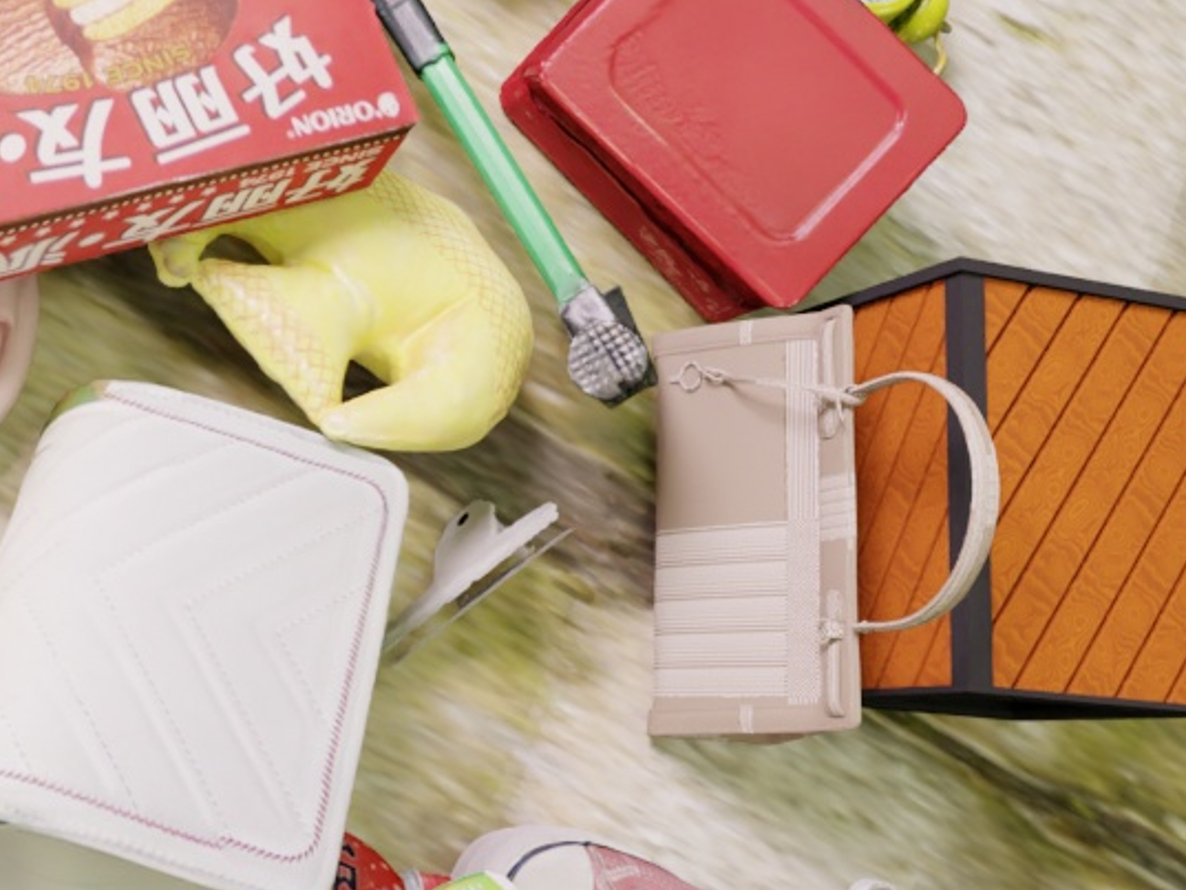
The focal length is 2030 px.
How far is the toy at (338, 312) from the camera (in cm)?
81.6
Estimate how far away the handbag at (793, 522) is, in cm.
81.1
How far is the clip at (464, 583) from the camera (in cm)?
83.1
